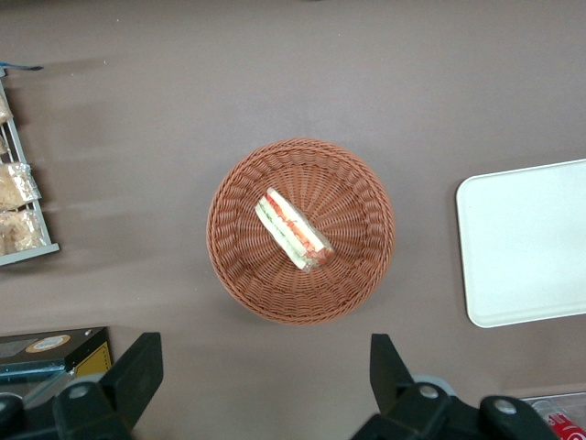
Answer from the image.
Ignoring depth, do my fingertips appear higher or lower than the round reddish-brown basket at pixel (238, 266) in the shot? In the shot, the fingertips appear lower than the round reddish-brown basket at pixel (238, 266).
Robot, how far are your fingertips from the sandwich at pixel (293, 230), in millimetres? 347 mm, roughly.
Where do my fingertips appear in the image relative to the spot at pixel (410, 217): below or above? In the image, the fingertips are below the spot at pixel (410, 217).
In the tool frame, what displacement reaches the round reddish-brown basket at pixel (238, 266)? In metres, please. It's 0.08 m left, 0.09 m down and 0.42 m forward in the gripper's frame.
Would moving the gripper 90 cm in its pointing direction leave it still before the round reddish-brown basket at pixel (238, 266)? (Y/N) N
